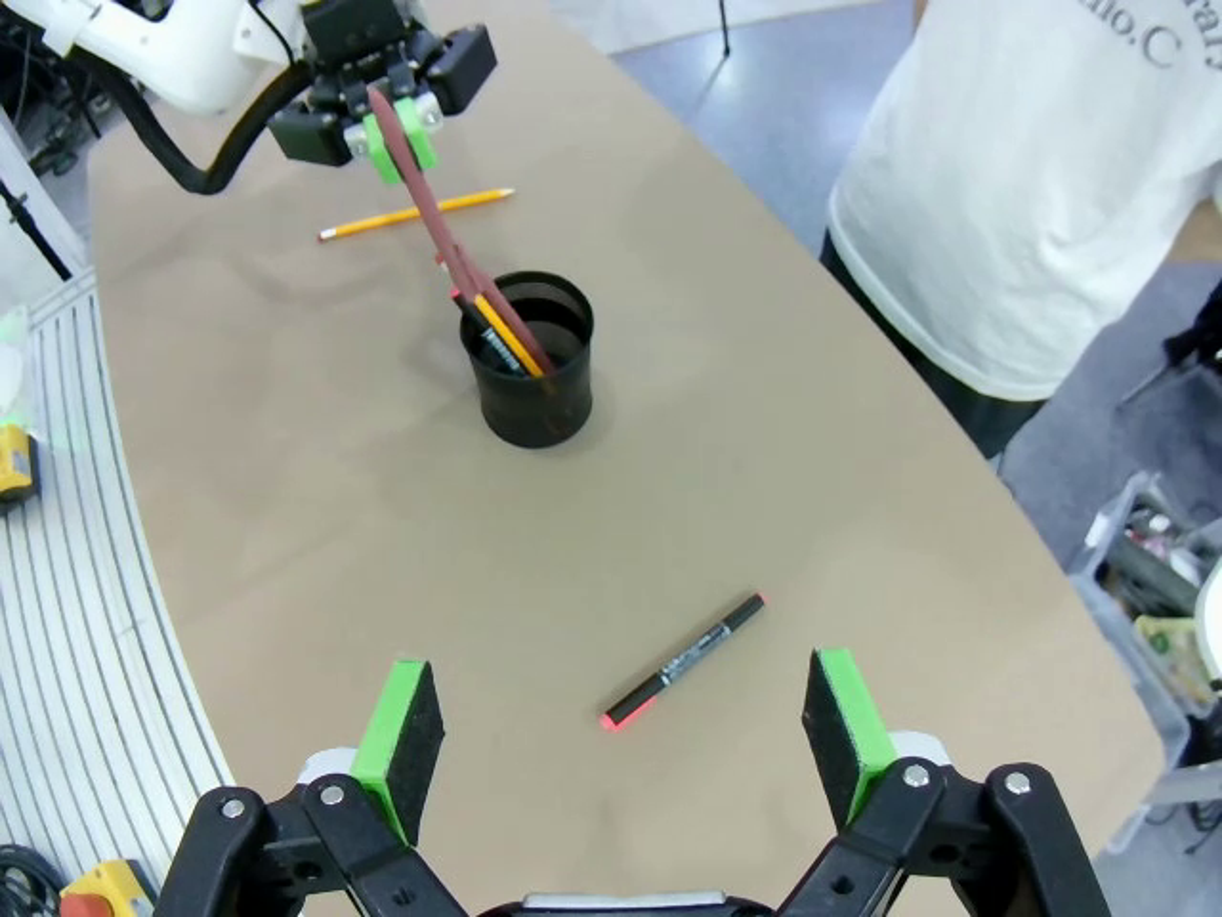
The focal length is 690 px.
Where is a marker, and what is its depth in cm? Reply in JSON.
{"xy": [682, 663], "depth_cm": 42.8}
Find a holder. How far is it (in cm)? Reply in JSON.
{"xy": [537, 396], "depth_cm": 43.2}
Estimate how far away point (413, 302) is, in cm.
54.0
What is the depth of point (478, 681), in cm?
42.9
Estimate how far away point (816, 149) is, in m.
1.999
